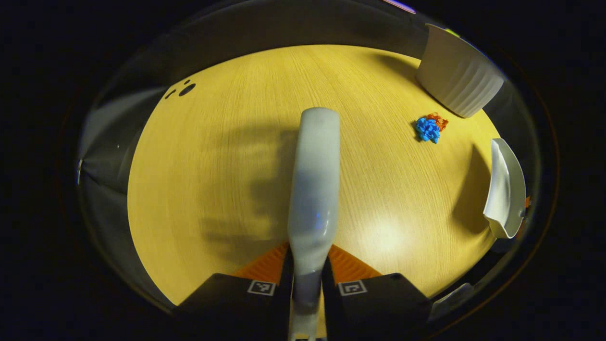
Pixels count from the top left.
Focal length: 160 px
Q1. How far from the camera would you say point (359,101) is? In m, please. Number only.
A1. 0.213

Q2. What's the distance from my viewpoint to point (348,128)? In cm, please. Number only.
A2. 19.6

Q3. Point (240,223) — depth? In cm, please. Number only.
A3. 15.8

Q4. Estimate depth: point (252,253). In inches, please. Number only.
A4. 5.7

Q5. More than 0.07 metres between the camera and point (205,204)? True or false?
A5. True

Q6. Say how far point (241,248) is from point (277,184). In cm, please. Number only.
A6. 9.9

